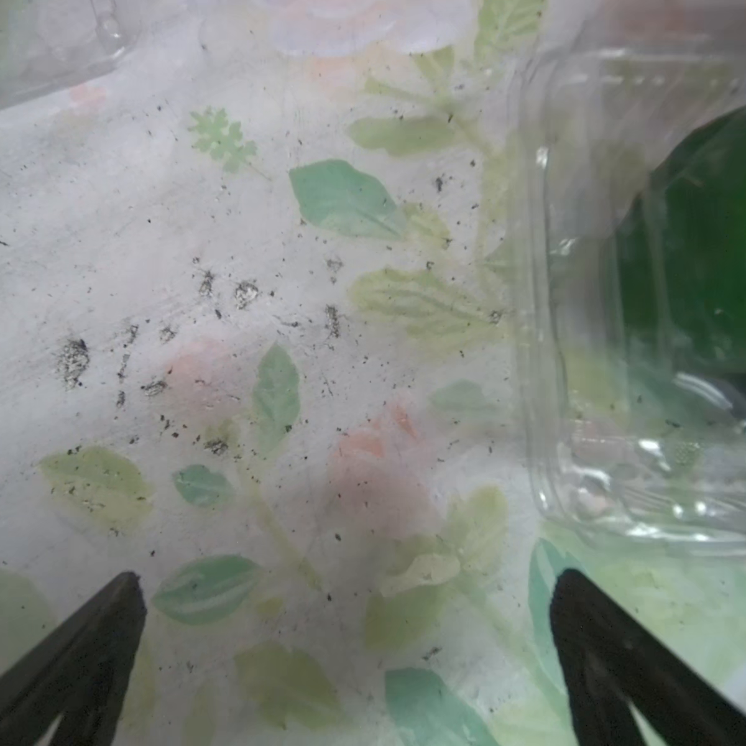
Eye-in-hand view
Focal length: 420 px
fingertips to the container at pixel 641,368: 0.130 m
